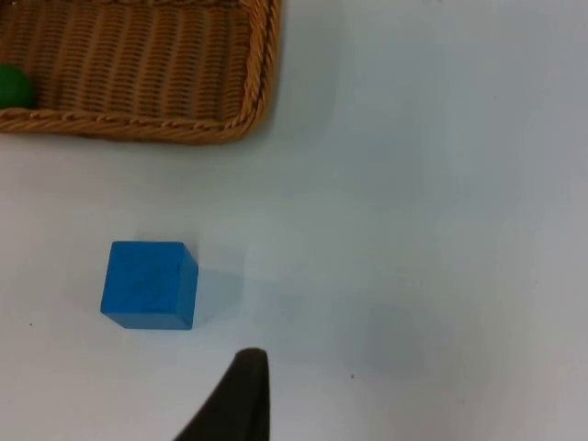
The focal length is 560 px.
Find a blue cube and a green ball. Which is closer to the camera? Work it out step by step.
Blue cube: at (152, 276), depth ≈ 36.7 cm
Green ball: at (16, 94), depth ≈ 44.0 cm
Comparison: 36.7 < 44.0
Closer: blue cube
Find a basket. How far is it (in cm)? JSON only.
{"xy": [175, 71], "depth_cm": 47.7}
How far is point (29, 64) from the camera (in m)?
0.488
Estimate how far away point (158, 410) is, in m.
0.384
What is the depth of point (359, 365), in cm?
38.5
